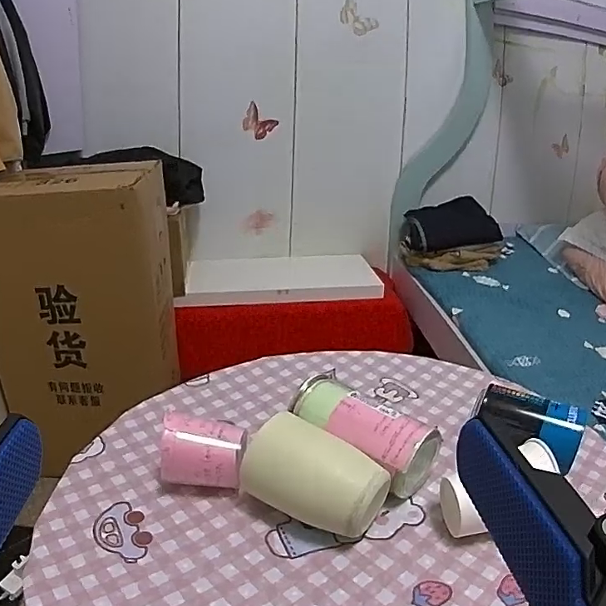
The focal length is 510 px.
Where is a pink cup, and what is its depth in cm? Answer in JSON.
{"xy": [199, 452], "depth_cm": 40.6}
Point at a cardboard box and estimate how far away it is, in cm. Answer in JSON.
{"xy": [71, 250], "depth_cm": 108.4}
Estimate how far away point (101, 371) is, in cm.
120.9
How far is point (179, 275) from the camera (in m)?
1.546
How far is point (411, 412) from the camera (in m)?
0.521
